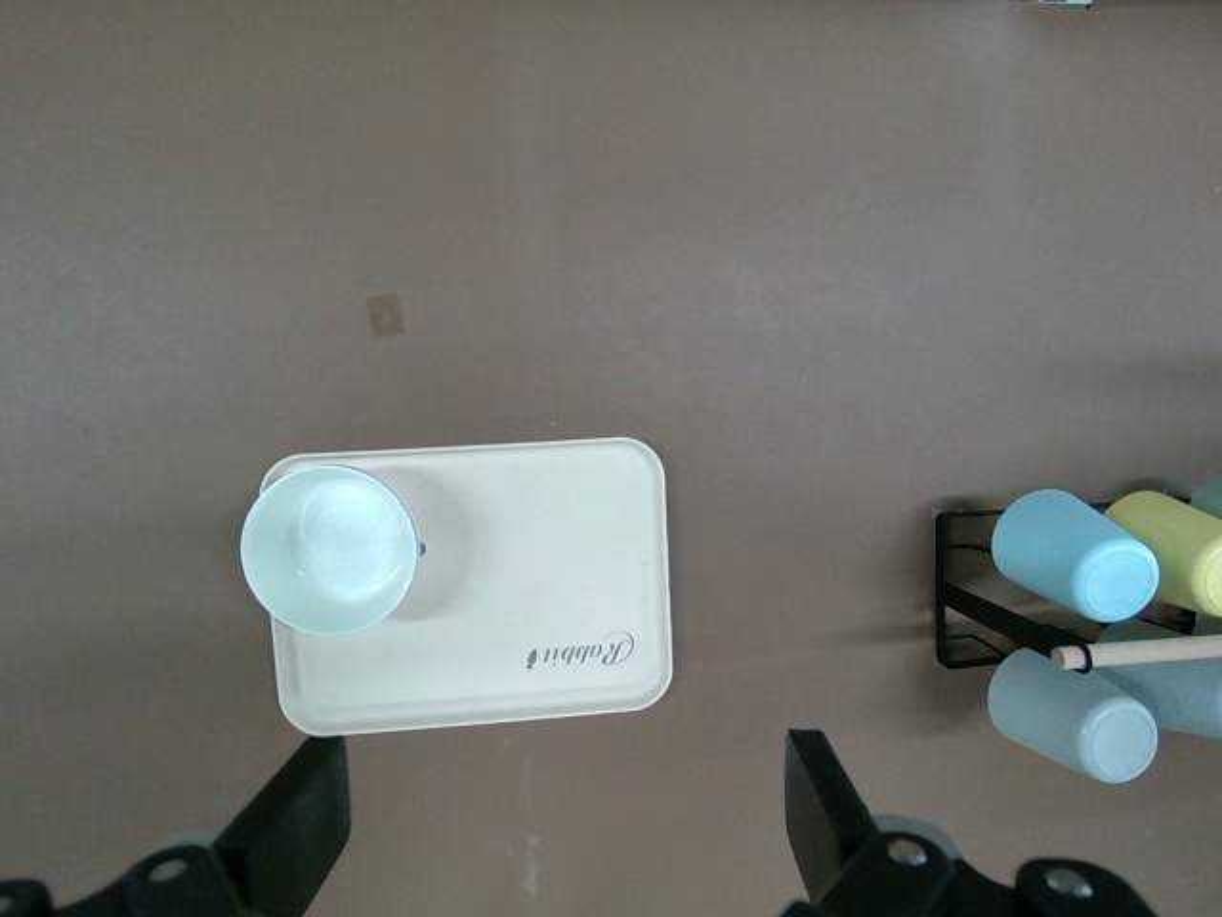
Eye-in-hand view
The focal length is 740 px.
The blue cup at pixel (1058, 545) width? 0.064 meters
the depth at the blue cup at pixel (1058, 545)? 0.486 meters
